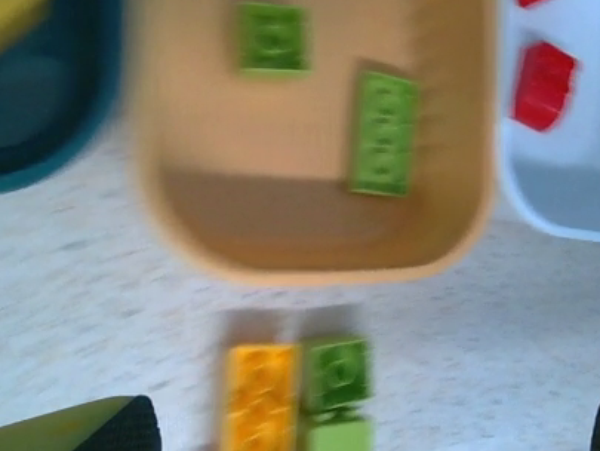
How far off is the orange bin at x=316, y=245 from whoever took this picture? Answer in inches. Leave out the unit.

11.7

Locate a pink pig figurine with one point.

not in frame

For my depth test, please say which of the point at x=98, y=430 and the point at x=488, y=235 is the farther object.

point at x=488, y=235

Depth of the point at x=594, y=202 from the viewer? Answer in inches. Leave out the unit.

14.4

